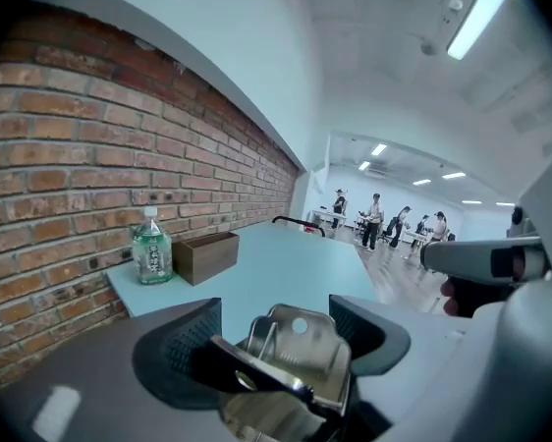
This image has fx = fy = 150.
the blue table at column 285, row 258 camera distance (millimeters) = 638
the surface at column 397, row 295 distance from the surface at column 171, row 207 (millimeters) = 2656
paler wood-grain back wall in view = No
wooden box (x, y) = column 206, row 257
